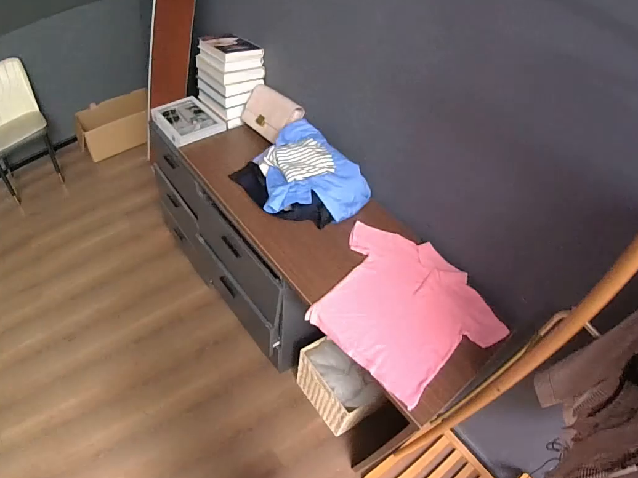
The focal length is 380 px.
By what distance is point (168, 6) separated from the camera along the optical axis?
143.5cm

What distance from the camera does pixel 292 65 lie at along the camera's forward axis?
1.197 meters

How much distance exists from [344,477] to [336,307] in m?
0.740

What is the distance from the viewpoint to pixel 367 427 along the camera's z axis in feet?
4.343

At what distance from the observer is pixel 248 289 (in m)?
1.156

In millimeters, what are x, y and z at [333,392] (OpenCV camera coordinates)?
(57, 498, 1163)

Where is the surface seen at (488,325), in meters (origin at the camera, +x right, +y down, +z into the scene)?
(0.427, 0.209, 0.859)

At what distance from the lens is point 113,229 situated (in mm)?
1817

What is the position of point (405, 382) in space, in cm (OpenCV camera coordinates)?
(19.6, 31.1, 77.2)

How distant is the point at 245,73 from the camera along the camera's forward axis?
1270mm

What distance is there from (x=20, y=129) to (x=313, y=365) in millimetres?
2041

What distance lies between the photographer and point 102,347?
139.8cm

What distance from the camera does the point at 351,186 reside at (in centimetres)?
109.0

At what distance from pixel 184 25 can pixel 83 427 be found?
1.698 meters

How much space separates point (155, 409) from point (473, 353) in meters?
1.136

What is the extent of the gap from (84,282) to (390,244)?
1.425 m

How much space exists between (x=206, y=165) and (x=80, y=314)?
96.8 centimetres

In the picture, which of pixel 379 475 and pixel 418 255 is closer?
pixel 418 255

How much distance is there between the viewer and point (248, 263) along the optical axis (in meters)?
1.107
